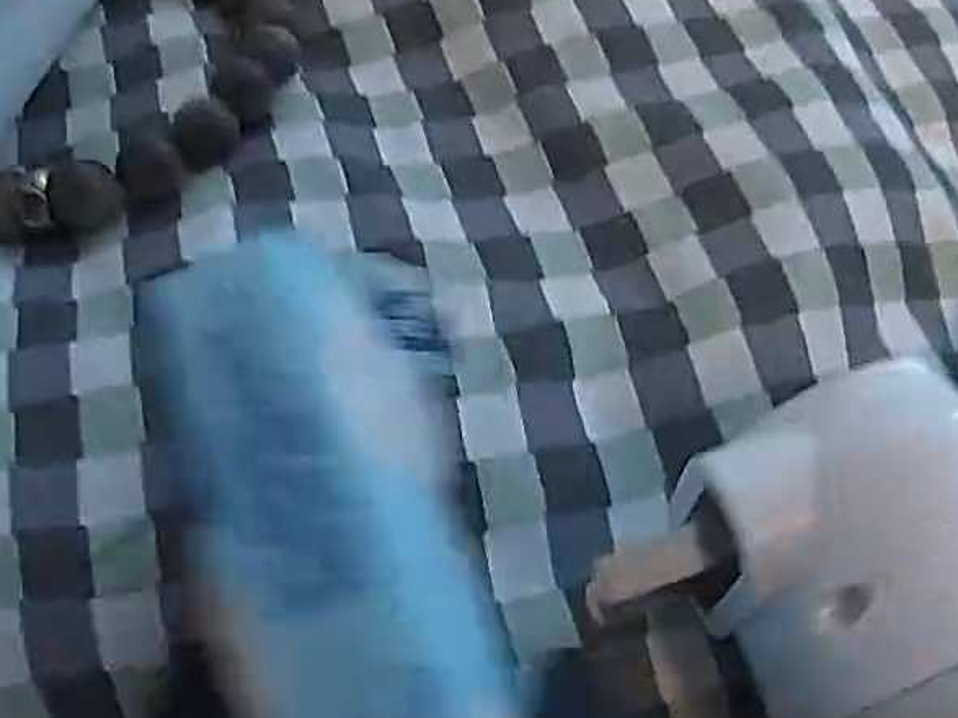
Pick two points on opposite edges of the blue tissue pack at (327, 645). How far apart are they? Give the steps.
Actual size ≈ 2.3 cm
Endpoints: (220, 677), (486, 599)
Apparent size = √((486 - 220)² + (677 - 599)²) = 277 px
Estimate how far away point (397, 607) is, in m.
0.08
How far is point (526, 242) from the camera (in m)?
0.17
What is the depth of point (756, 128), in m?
0.17
